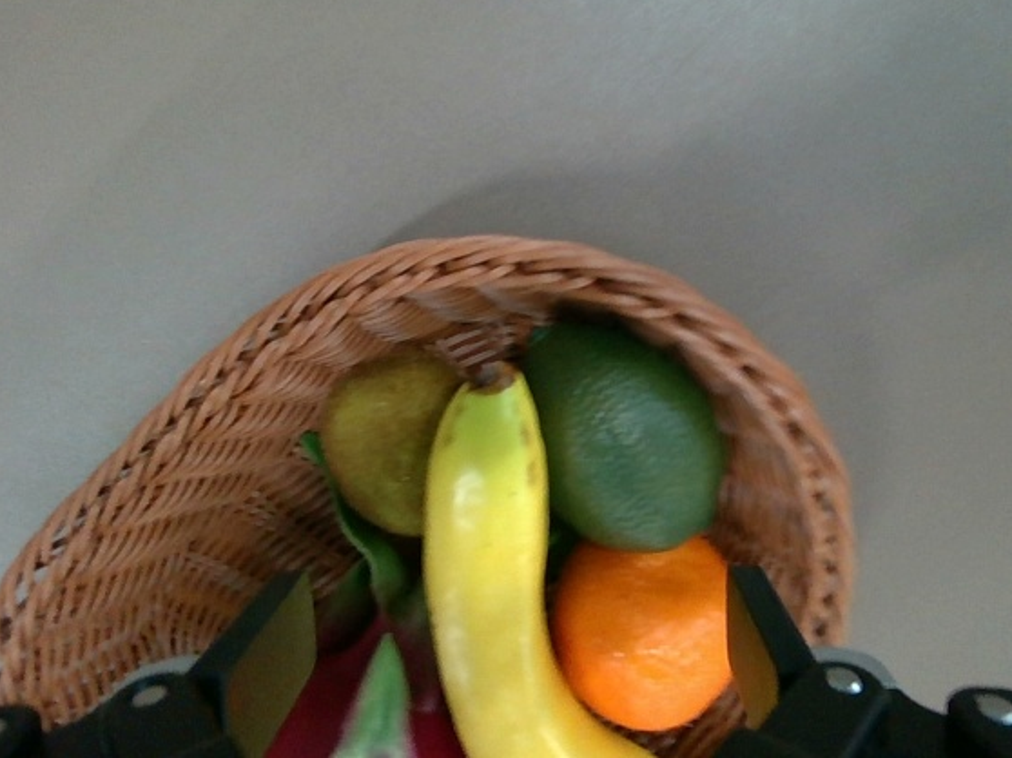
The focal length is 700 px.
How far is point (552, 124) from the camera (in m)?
0.27
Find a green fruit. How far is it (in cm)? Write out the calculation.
Position in the image: (637, 450)
Endpoints: (607, 325), (654, 549)
Size in the image = sqrt((654 - 607)^2 + (549 - 325)^2) = 229 px
Actual size ≈ 7.4 cm
Depth = focal length * actual size / size in the image = 700 * 7.4 / 229 = 22.6 cm
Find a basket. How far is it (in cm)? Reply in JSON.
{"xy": [209, 503], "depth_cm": 27.6}
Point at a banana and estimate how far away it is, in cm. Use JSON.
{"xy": [512, 702], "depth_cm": 21.7}
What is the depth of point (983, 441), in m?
0.30
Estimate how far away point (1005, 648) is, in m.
0.32
